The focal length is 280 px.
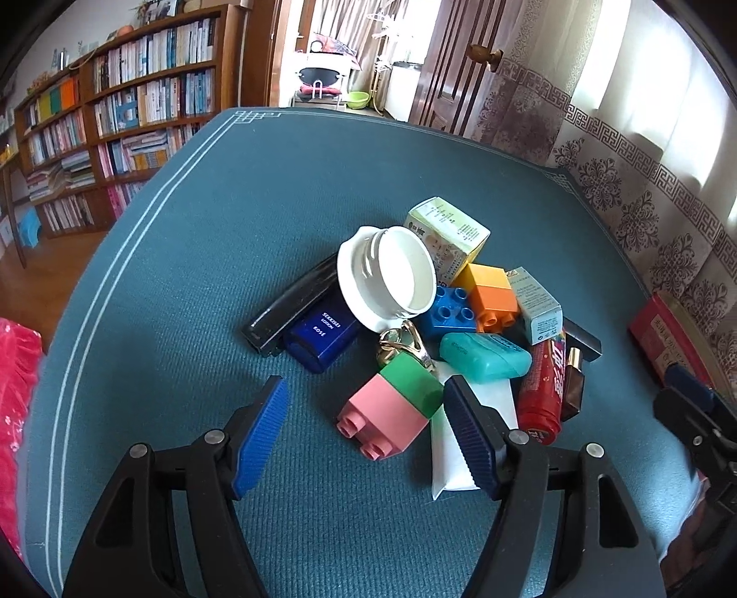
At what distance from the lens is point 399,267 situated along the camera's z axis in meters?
0.146

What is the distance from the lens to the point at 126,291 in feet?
0.479

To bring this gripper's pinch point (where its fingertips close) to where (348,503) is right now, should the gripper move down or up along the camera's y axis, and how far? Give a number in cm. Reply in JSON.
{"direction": "down", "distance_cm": 5.5}

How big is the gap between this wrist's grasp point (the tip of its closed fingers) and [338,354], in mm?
21

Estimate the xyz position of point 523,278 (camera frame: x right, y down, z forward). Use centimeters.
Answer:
(11.8, -2.1, 18.4)

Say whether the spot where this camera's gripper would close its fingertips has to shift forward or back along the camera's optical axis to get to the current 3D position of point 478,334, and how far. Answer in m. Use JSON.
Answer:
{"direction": "forward", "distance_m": 0.031}

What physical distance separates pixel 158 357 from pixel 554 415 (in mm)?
228

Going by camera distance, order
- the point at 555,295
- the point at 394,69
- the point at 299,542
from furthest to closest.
the point at 394,69, the point at 555,295, the point at 299,542

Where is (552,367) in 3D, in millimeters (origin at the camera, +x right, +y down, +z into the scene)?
(117, 37, 143)

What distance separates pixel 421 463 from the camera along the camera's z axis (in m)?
0.124

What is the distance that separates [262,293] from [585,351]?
25.5 centimetres

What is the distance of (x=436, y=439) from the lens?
125 mm

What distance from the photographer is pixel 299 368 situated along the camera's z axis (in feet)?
0.474

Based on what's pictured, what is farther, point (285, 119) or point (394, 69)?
point (394, 69)

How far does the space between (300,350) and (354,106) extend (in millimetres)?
4243

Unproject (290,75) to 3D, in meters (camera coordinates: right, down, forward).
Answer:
(-0.703, -2.233, 1.979)

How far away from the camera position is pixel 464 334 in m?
0.158

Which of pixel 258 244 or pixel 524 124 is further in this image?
pixel 524 124

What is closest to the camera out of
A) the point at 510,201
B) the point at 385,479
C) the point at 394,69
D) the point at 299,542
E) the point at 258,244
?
the point at 299,542

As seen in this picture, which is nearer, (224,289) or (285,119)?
(224,289)

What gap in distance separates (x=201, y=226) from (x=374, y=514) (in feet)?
0.751

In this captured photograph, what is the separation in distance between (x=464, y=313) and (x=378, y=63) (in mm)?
4674

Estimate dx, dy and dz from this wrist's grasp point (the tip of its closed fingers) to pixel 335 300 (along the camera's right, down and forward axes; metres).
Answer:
(-0.015, -0.038, 0.019)

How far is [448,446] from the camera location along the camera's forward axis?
11.8cm

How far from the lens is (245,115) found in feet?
1.191

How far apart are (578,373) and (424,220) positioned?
0.515 ft

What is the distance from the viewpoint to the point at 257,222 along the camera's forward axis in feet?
0.681
